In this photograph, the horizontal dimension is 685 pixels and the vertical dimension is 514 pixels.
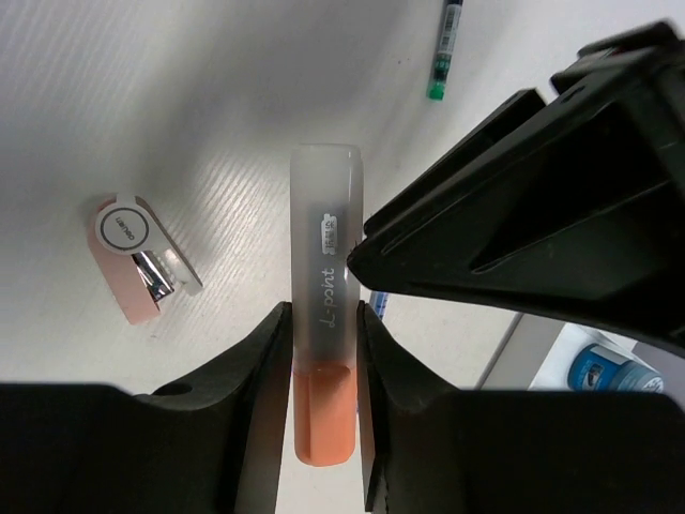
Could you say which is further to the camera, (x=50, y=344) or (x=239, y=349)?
(x=50, y=344)

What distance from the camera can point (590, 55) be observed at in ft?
0.401

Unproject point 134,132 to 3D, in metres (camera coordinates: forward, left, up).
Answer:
(0.212, 0.106, 0.067)

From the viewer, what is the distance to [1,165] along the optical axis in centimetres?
19.1

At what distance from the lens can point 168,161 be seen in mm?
224

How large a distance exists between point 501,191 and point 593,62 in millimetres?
40

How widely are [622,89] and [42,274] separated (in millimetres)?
249

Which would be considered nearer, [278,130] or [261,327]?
[261,327]

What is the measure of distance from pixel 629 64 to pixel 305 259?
9.4 cm

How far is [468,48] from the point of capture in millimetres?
292

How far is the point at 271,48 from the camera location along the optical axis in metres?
0.231

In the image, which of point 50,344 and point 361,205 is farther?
point 50,344

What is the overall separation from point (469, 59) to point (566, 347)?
1.110 ft

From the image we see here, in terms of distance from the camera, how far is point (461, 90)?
29.9cm

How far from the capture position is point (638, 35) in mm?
100

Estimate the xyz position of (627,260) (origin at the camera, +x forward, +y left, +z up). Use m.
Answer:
(0.108, -0.074, 0.001)

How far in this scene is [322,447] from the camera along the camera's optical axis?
0.150m
